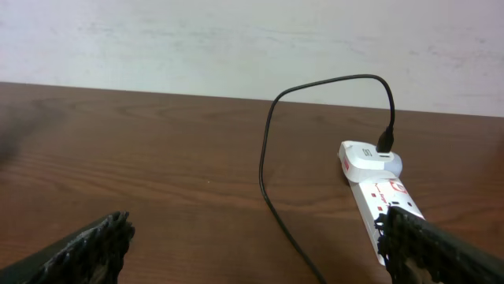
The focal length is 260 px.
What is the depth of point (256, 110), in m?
0.559
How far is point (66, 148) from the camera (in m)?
0.423
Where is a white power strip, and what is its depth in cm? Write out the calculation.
Pixel: (372, 168)
Opposite edges: (357, 205), (404, 187)
Apparent size = √((404 - 357)² + (205 - 187)²) = 50 px
Real size ≈ 6.1 cm
Distance from the camera = focal length × real size / apparent size = 260 × 6.1 / 50 = 31.7 cm
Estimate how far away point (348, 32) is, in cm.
53.1
